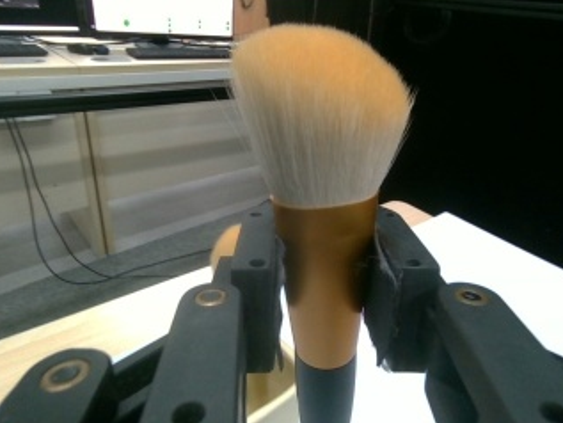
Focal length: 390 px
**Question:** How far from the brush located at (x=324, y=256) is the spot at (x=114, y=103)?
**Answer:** 98.9 centimeters

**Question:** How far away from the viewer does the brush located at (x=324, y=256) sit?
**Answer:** 8.9 centimeters

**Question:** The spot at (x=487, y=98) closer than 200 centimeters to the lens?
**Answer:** yes

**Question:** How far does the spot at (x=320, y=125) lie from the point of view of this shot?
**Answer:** 7.5 centimeters

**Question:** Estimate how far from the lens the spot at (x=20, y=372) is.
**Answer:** 36.4 centimeters

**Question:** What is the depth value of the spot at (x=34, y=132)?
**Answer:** 119.2 centimeters

